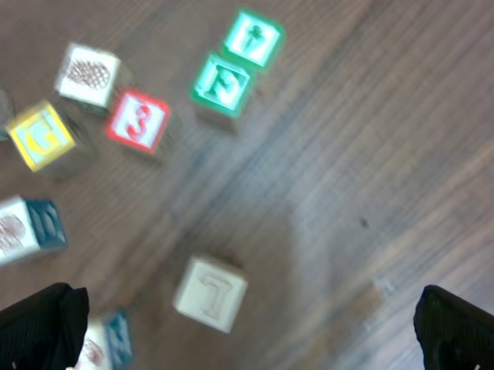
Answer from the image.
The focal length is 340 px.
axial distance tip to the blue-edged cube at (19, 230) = 8.4 cm
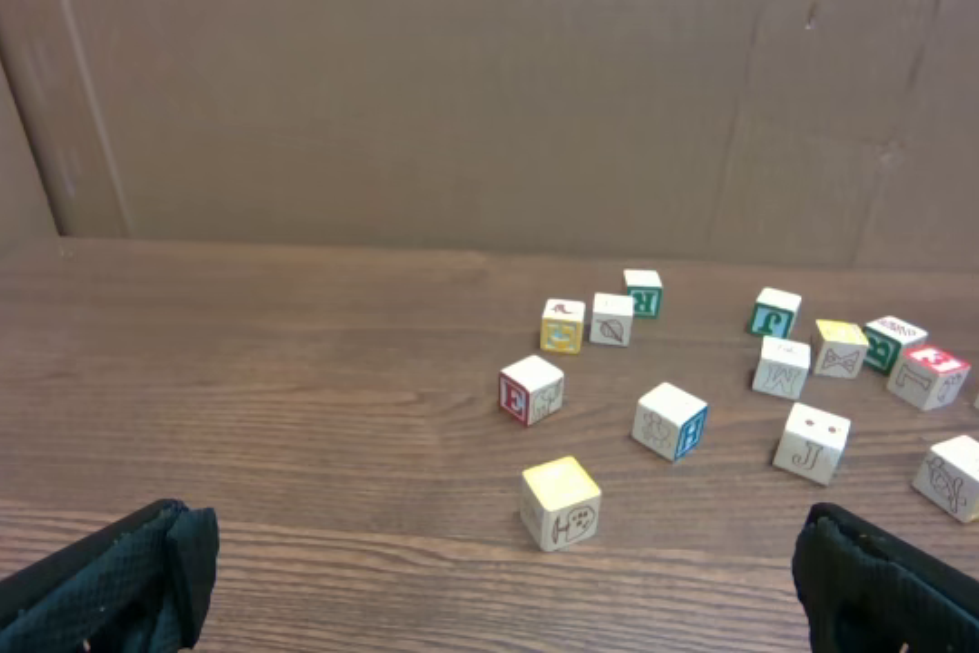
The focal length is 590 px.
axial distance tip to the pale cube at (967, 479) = 16.6 cm
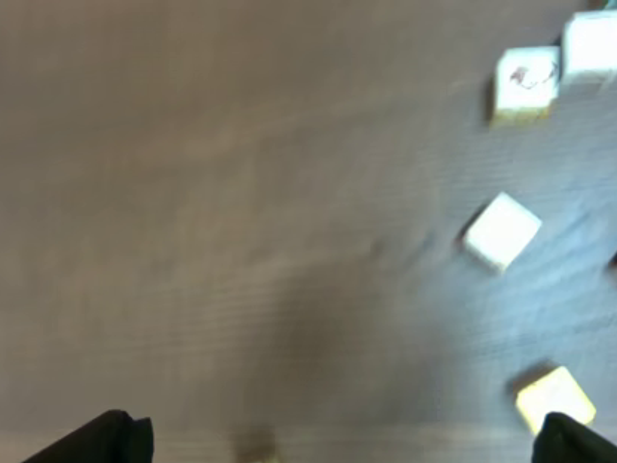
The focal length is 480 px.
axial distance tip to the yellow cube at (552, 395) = 13.2 cm
